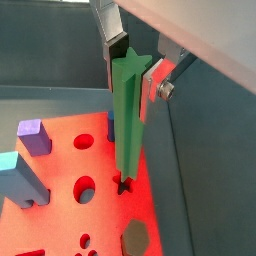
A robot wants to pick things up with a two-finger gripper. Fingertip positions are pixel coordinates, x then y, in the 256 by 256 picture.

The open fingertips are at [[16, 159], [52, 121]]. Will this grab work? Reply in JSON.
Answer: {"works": true}

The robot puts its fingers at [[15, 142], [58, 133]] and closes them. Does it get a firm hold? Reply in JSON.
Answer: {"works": true}

